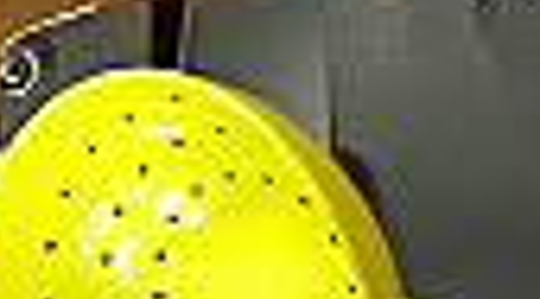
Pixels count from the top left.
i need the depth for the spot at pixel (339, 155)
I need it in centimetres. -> 46.3 cm, roughly.
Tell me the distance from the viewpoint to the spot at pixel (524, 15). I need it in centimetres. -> Around 40.1 cm.
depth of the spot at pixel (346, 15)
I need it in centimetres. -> Close to 47.9 cm.
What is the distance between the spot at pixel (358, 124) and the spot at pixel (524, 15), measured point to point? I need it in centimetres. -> Roughly 15.1 cm in a straight line.
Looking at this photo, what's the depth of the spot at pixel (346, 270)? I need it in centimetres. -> Around 14.8 cm.
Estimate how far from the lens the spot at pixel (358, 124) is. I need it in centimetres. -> Close to 46.0 cm.
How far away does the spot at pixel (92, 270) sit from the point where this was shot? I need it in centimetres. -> It's roughly 18.1 cm from the lens.
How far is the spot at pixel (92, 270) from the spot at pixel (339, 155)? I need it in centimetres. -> roughly 30.4 cm
